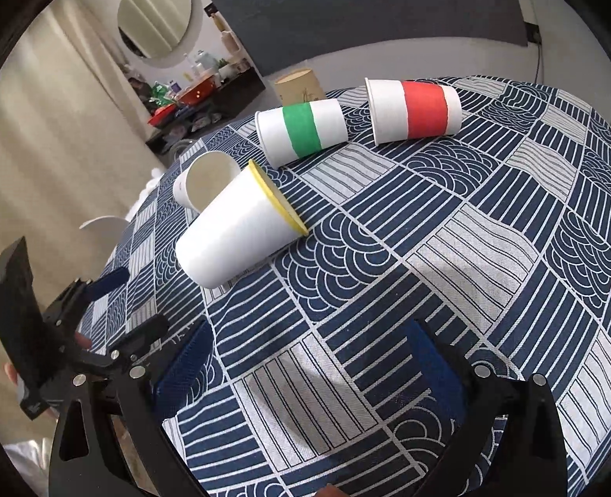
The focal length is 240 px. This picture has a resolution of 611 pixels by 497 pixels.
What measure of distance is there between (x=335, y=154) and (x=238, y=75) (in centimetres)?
91.4

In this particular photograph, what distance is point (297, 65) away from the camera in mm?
795

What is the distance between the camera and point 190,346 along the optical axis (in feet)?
0.29

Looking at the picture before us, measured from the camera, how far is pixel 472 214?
0.471 ft

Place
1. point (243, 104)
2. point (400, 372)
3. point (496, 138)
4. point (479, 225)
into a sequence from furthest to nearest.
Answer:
point (243, 104), point (496, 138), point (479, 225), point (400, 372)

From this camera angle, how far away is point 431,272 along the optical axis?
0.14 m

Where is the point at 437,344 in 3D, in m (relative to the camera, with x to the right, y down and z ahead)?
(0.054, 0.039, 0.082)

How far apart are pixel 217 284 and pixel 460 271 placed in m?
0.18

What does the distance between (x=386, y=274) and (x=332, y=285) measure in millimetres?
37

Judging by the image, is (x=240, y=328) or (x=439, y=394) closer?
(x=439, y=394)

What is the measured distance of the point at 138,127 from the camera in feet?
3.17

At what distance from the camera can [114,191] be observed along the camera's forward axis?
2.904ft

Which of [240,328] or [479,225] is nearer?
[479,225]

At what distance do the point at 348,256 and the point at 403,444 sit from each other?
0.424 ft

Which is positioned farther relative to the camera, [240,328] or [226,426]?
[240,328]

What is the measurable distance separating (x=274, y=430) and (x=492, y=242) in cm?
18.8

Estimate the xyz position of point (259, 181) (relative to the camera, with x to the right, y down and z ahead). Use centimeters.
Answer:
(-2.9, -4.2, 14.5)

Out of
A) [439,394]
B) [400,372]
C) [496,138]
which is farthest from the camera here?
[496,138]

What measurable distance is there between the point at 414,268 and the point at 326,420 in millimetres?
108

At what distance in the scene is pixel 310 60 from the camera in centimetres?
75.8

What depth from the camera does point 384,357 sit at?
0.12 m

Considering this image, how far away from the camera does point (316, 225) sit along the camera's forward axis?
20.0 centimetres

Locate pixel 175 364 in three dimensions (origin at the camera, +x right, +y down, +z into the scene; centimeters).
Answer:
(-4.9, 4.4, 7.3)
